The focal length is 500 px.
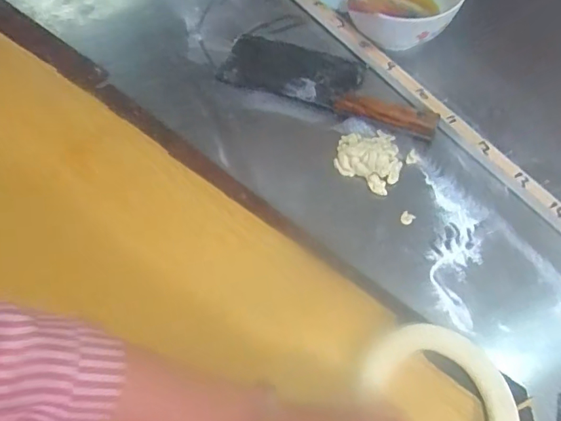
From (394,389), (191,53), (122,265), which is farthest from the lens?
(191,53)

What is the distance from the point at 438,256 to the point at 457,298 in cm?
4.6

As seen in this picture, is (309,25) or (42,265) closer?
(42,265)

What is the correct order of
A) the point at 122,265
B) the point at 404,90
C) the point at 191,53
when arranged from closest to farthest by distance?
1. the point at 122,265
2. the point at 404,90
3. the point at 191,53

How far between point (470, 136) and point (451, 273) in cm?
16.3

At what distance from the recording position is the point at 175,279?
1.687 feet

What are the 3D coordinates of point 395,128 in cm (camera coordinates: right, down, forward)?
(13.1, -9.3, 56.5)

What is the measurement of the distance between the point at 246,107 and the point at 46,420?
417 millimetres

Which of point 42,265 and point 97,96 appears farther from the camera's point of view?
point 97,96

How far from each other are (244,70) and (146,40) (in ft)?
0.472

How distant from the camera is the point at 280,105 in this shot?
603 millimetres

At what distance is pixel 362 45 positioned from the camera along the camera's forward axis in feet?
2.043

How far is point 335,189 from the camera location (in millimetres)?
546

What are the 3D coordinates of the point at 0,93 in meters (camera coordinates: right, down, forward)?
(-0.348, -0.146, 0.616)

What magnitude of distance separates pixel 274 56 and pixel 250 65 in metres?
0.035

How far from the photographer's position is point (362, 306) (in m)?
0.481

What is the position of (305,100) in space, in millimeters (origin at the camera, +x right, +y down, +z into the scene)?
(31, -134, 599)

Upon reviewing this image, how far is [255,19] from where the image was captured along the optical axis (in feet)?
2.199

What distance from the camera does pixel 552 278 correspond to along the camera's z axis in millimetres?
488

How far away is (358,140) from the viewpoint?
0.552m

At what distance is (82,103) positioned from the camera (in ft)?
1.969

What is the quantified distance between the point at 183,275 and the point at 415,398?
0.253m

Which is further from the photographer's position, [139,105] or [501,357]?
[139,105]
